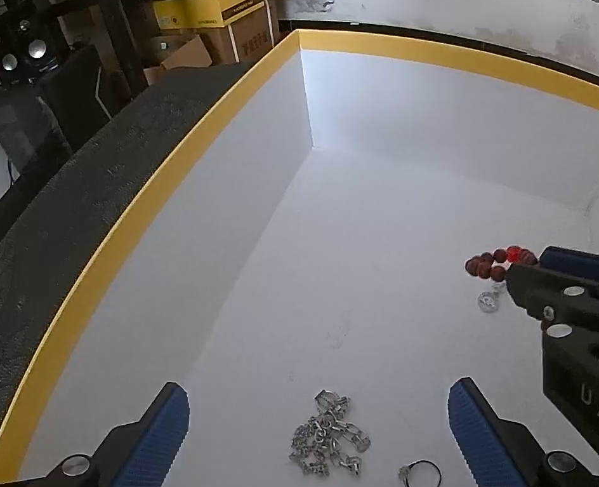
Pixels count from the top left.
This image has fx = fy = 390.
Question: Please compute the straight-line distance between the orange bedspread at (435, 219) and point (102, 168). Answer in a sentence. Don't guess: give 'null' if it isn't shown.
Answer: null

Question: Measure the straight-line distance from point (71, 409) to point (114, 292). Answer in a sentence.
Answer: The distance is about 5.1 centimetres.

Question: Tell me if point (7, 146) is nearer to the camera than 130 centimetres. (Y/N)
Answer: Y.

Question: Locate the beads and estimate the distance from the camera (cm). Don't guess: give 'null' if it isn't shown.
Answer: (491, 261), 16.5 centimetres

